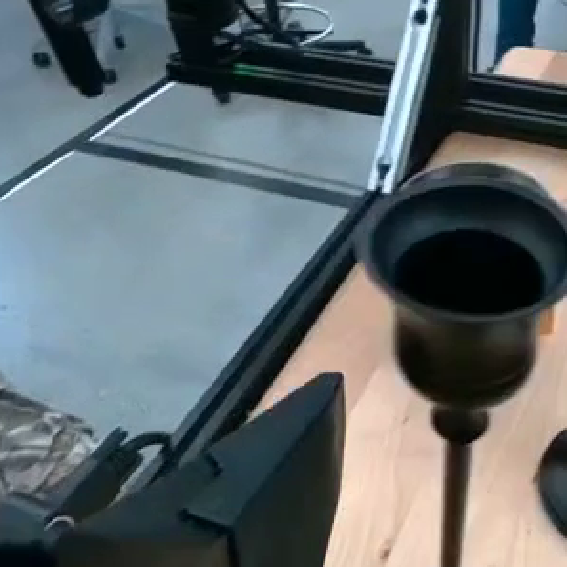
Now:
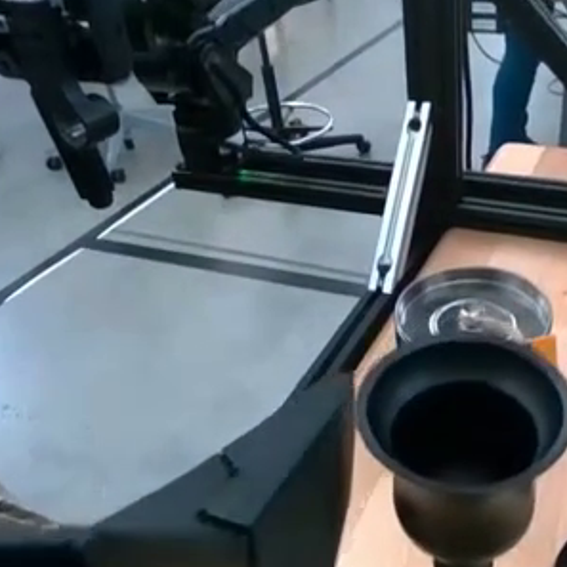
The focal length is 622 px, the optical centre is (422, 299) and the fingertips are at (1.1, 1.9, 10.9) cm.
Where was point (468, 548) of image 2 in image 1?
[467, 394]
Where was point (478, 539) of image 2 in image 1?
[477, 381]
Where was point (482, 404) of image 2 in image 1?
[489, 253]
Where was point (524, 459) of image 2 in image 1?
[529, 301]
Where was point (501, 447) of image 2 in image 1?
[506, 298]
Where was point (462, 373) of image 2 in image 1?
[470, 221]
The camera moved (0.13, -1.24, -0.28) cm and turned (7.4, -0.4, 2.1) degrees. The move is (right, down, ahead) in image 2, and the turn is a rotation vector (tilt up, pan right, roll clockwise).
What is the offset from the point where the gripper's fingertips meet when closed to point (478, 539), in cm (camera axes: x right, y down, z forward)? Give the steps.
In image 1: (477, 381)
Lens distortion: small
Corrected for the turn = (477, 381) rotated by (-7.4, 0.4, -2.1) degrees = (487, 462)
Parallax in y = 462 - 539 = -77 px
Pixels from centre = 462 - 299 = 163 px
Depth = (focal length * move down - pixels from centre * move ahead) / parallax = (622 * (-1.24) - 163 * (-0.28)) / (-77) = (-771.28 - (-45.64)) / (-77) = -725.64 / (-77) = 9.4 cm
Right of the camera = (x - centre x) * depth / focal length = (478 - 422) * 9.4 / 622 = 0.8 cm
Down from the camera = (y - centre y) * depth / focal length = (539 - 299) * 9.4 / 622 = 3.6 cm
Offset = (right, down, depth) - fingertips = (0.8, 3.6, 9.4) - (1.1, 1.9, 10.9) = (-0.3, 1.7, -1.5) cm
Is that point where the fingertips would close? maybe
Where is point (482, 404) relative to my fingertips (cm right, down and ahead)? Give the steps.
In image 1: (489, 253)
Lens distortion: small
Corrected for the turn = (489, 253) rotated by (-7.4, 0.4, -2.1) degrees = (493, 331)
Parallax in y = 331 - 404 = -73 px
Pixels from centre = 331 - 299 = 32 px
Depth = (focal length * move down - pixels from centre * move ahead) / parallax = (622 * (-1.24) - 32 * (-0.28)) / (-73) = (-771.28 - (-8.96)) / (-73) = -762.32 / (-73) = 10.4 cm
Right of the camera = (x - centre x) * depth / focal length = (482 - 422) * 10.4 / 622 = 1.0 cm
Down from the camera = (y - centre y) * depth / focal length = (404 - 299) * 10.4 / 622 = 1.8 cm
Offset = (right, down, depth) - fingertips = (1.0, 1.8, 10.4) - (1.1, 1.9, 10.9) = (-0.1, -0.1, -0.5) cm
Is that point where the fingertips would close? yes
